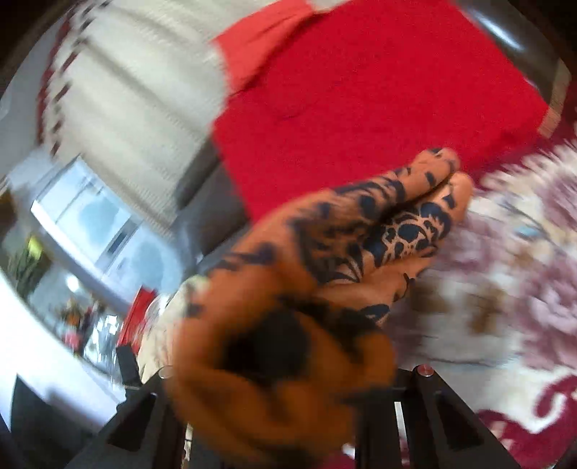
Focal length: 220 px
In this photo, of the spot at (196, 243) and the spot at (138, 214), the more distant one is the spot at (138, 214).
The spot at (131, 249) is farther from the camera than the spot at (210, 232) by 21.3 centimeters.
Depth-wise, of the spot at (367, 176) and the spot at (143, 94), the nearer is the spot at (367, 176).
Measured from the camera, the spot at (338, 132) is 42.5 centimeters away.
Measured point to point, the spot at (196, 243) and the spot at (138, 214) are 55.7 centimeters apart.
The distance from the spot at (131, 249) to the spot at (367, 176) is 125.1 centimeters.
